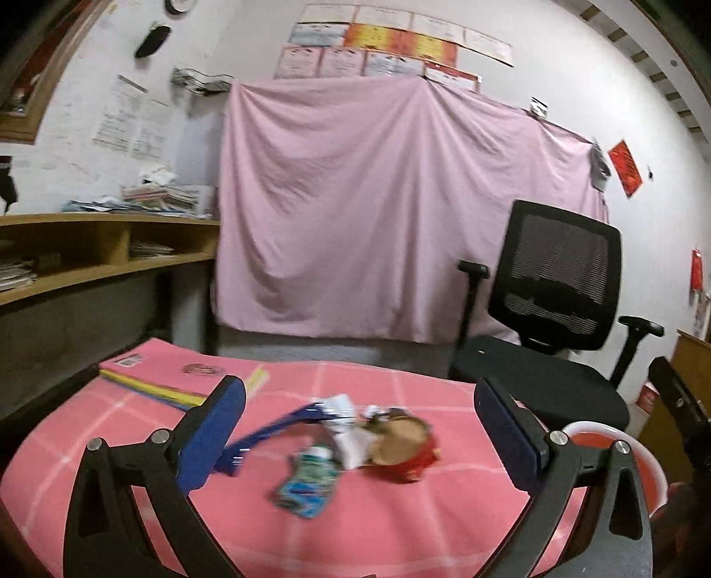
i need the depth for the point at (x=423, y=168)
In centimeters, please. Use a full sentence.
Measured from the camera, the point at (x=423, y=168) is 96.3 centimeters away.
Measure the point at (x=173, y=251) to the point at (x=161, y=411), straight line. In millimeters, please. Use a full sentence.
The estimated distance from the point at (x=161, y=411) to the point at (x=173, y=251) is 920 millimeters.
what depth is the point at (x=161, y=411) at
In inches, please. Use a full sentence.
The depth of the point at (x=161, y=411) is 8.4 inches.
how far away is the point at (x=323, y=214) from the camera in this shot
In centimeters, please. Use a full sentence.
From the lens, the point at (x=323, y=214) is about 101.7 centimeters away.
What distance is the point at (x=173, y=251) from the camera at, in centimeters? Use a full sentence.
From where the picture was taken, the point at (x=173, y=251) is about 89.8 centimeters away.
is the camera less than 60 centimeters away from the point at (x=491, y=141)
No
